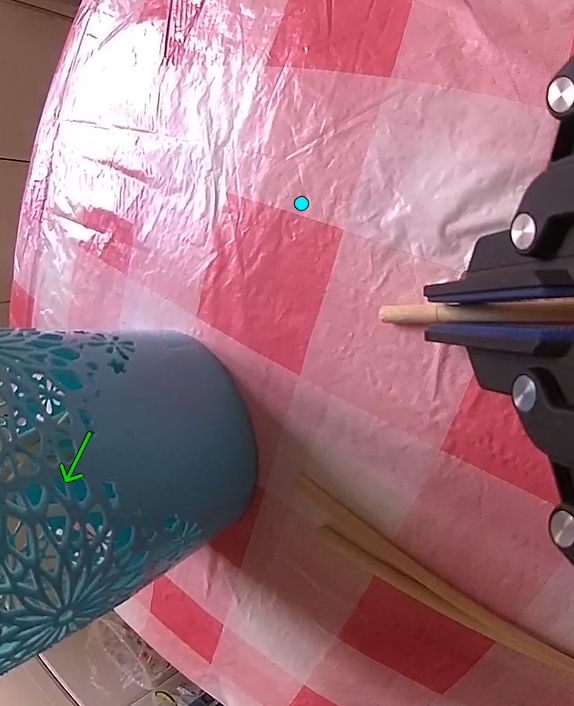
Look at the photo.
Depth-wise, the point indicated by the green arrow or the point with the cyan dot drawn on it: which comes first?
The point indicated by the green arrow
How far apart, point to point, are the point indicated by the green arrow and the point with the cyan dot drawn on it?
11.9 centimeters
